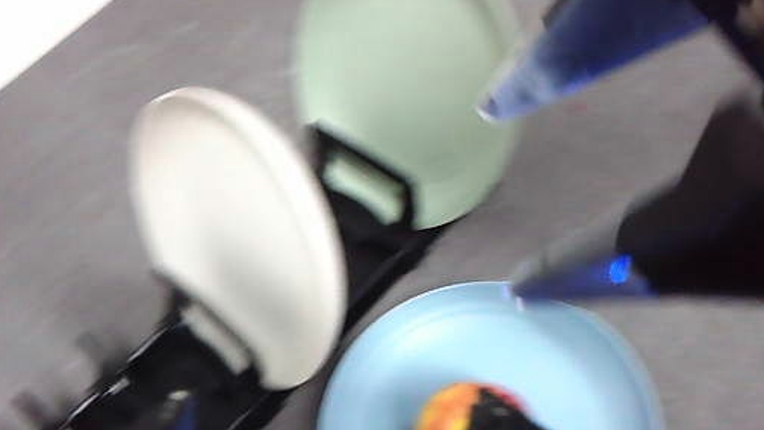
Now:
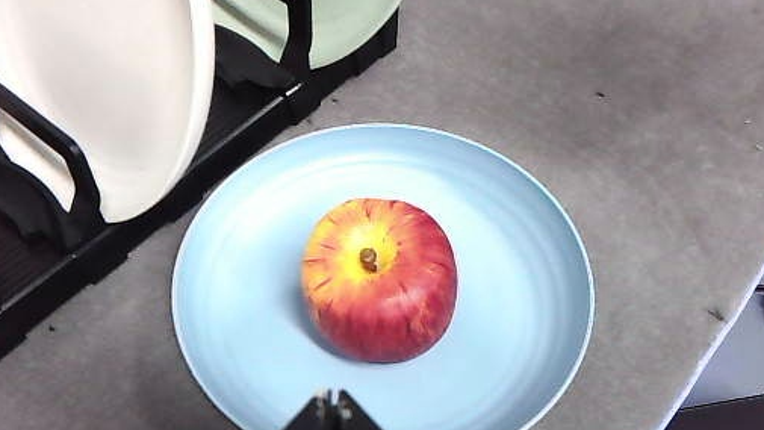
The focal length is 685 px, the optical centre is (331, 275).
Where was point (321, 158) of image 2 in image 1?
[431, 312]
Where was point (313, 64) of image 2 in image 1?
[425, 225]
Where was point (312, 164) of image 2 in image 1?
[424, 318]
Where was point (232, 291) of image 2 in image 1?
out of view
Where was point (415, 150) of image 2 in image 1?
[508, 306]
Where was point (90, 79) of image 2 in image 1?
[251, 273]
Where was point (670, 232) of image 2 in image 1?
[741, 370]
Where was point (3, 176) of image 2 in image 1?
[196, 340]
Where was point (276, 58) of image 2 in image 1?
[390, 217]
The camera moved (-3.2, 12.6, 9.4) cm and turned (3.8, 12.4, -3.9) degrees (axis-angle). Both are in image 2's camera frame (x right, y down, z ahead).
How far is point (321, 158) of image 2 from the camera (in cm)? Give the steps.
In image 1: (431, 312)
Lens distortion: small
Without the rotation = (431, 312) rotated by (-3.8, -12.4, 3.9) degrees = (278, 359)
Shift in y = 359 − 158 = 201 px
Pixels from centre = 359 − 275 = 84 px
Depth = (focal length × move down − pixels from centre × move ahead) ÷ shift = (685 × 12.6 − 84 × 9.4) ÷ 201 = (8631 − 789.6) ÷ 201 = 7841.4 ÷ 201 = 39.0 cm
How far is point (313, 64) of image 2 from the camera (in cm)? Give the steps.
In image 1: (425, 225)
Lens distortion: small
Without the rotation = (425, 225) rotated by (-3.8, -12.4, 3.9) degrees = (278, 272)
Shift in y = 272 − 64 = 208 px
Pixels from centre = 272 − 275 = -3 px
Depth = (focal length × move down − pixels from centre × move ahead) ÷ shift = (685 × 12.6 − (-3) × 9.4) ÷ 208 = (8631 − (-28.2)) ÷ 208 = 8659.2 ÷ 208 = 41.6 cm
